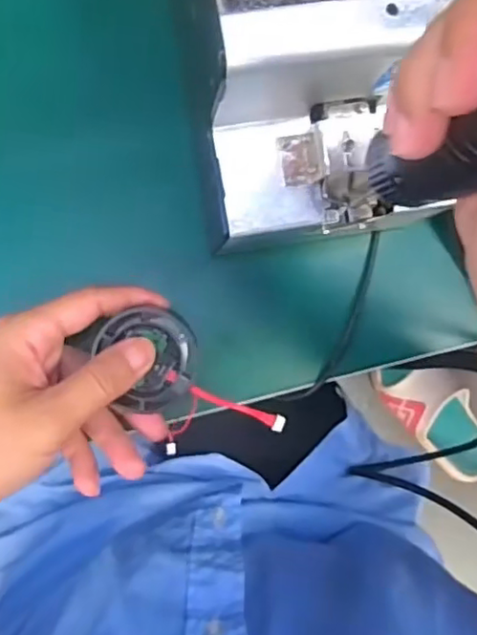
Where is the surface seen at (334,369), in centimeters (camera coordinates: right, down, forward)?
(5.7, 3.0, 38.2)

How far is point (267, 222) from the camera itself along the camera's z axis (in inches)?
11.78

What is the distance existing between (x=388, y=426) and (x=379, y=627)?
82.2cm

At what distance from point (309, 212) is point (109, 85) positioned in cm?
19.1

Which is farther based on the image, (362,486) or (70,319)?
(362,486)

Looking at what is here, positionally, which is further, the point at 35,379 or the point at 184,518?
the point at 184,518

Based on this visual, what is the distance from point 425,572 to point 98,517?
0.21m

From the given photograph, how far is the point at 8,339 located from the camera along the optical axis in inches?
11.43

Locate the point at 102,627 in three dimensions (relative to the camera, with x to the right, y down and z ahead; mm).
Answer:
(-73, 164, 343)

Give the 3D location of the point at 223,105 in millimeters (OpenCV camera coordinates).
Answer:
(-7, -103, 292)

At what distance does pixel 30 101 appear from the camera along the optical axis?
1.282ft

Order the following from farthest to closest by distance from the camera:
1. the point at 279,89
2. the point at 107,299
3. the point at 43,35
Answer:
the point at 43,35
the point at 107,299
the point at 279,89

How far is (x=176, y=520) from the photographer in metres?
0.40

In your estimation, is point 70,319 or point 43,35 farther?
point 43,35

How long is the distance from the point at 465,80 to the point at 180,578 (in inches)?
11.97

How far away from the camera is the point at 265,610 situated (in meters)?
0.35

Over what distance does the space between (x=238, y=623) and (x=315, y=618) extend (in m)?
0.04

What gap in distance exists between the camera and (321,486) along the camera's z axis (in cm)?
46.0

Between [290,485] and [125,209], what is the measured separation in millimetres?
228

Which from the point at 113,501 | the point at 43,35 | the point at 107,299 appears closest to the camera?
the point at 107,299

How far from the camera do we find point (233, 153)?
29.6cm

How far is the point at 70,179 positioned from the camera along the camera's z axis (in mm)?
416

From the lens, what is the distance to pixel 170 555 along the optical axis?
36.9cm
